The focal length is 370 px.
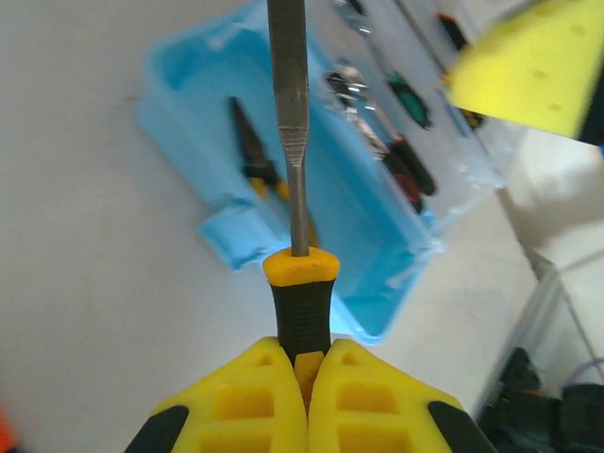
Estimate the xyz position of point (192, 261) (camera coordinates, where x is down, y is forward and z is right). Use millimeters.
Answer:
(28, 290, -86)

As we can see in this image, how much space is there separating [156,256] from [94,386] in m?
0.093

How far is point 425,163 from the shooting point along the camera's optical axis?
0.344 meters

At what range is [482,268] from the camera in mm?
527

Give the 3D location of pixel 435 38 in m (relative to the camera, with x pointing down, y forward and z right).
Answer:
(-0.178, 0.348, 0.126)

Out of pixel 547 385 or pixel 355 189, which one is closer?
pixel 355 189

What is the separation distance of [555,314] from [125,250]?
68.4 centimetres

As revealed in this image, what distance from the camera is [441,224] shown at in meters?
0.346

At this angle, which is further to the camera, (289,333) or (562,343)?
(562,343)

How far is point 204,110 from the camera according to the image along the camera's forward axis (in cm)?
31.8

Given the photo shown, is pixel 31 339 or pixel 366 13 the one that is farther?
pixel 366 13

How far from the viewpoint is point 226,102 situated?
332 millimetres

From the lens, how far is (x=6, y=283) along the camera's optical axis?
222 mm

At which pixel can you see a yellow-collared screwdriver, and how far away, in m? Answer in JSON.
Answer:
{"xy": [300, 293], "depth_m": 0.085}

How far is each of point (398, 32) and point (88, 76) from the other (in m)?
0.261

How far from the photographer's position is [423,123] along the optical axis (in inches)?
13.62

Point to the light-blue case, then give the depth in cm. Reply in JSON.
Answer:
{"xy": [377, 236], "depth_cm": 41.0}

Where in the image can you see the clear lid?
[442,142]

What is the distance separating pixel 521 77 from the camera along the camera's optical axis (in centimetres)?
13.9

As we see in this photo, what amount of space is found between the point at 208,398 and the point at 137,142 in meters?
0.262
